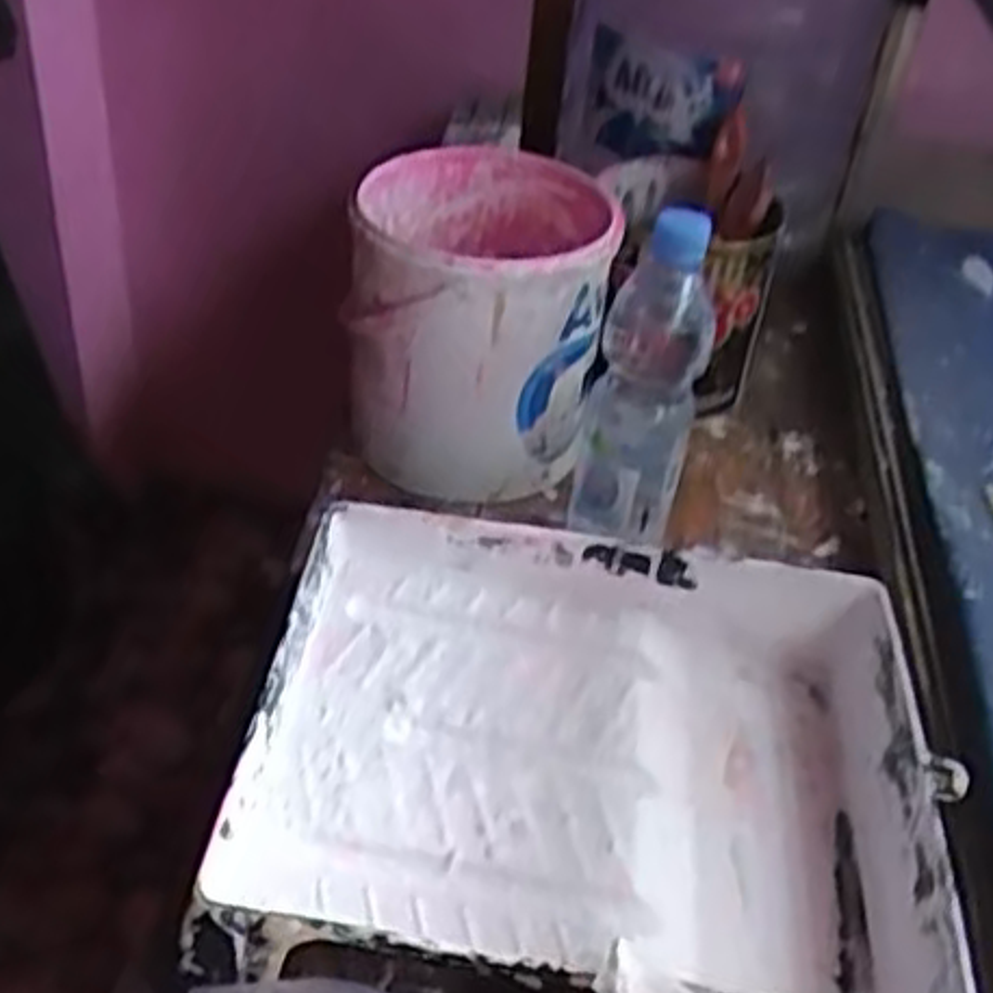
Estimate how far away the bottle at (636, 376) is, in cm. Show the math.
Opposite edges: (687, 207), (606, 537)
Actual size ≈ 21.4 cm
Size in pixels = √((687 - 606)² + (537 - 207)²) = 340 px
Focal length ≈ 1230 px
Depth = focal length · actual size / size in pixels = 1230 · 21.4 / 340 = 77.4 cm
